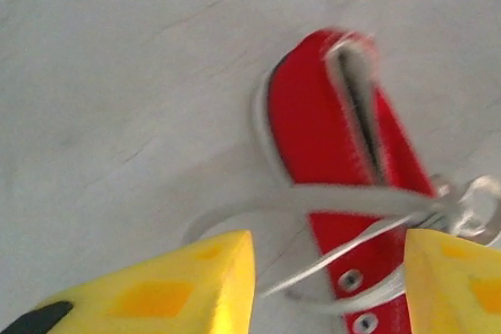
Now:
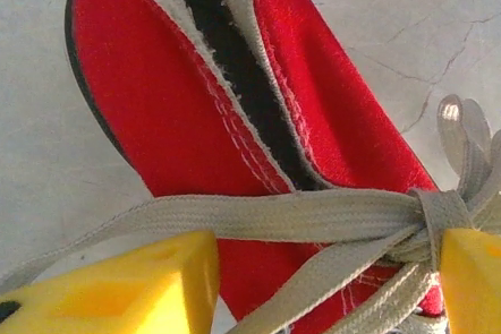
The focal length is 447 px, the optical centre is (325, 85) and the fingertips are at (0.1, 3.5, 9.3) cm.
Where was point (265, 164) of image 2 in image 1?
[362, 170]
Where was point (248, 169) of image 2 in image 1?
[354, 167]
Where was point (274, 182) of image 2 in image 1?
[366, 176]
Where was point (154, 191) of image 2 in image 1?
[295, 180]
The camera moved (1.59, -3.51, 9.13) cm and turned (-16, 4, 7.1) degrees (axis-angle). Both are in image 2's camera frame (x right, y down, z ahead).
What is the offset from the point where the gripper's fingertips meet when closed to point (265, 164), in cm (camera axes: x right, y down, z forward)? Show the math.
Match in image 1: (362, 170)
Lens distortion: small
Without the rotation = (362, 170) rotated by (16, -4, -7.1) degrees = (333, 41)
Parallax in y = 41 - 164 = -123 px
Pixels from centre = 41 - 85 = -44 px
Depth = (focal length × move down - pixels from centre × move ahead) / parallax = (447 × (-3.51) - (-44) × 9.13) / (-123) = (-1568.97 - (-401.72)) / (-123) = -1167.25 / (-123) = 9.5 cm
Right of the camera = (x - centre x) × depth / focal length = (265 - 325) × 9.5 / 447 = -1.3 cm
Down from the camera = (y - centre y) × depth / focal length = (164 - 85) × 9.5 / 447 = 1.7 cm
Offset = (right, down, depth) - fingertips = (-1.3, 1.7, 9.5) - (0.1, 3.5, 9.3) = (-1.4, -1.8, 0.2) cm
Between the fingers? maybe
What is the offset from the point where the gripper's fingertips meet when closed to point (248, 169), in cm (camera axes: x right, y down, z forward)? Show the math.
Match in image 1: (354, 167)
Lens distortion: small
Without the rotation = (354, 167) rotated by (16, -4, -7.1) degrees = (325, 39)
Parallax in y = 39 - 169 = -130 px
Pixels from centre = 39 - 85 = -46 px
Depth = (focal length × move down - pixels from centre × move ahead) / parallax = (447 × (-3.51) - (-46) × 9.13) / (-130) = (-1568.97 - (-419.98)) / (-130) = -1148.99 / (-130) = 8.8 cm
Right of the camera = (x - centre x) × depth / focal length = (248 - 325) × 8.8 / 447 = -1.5 cm
Down from the camera = (y - centre y) × depth / focal length = (169 - 85) × 8.8 / 447 = 1.7 cm
Offset = (right, down, depth) - fingertips = (-1.5, 1.7, 8.8) - (0.1, 3.5, 9.3) = (-1.6, -1.8, -0.5) cm
Between the fingers? no
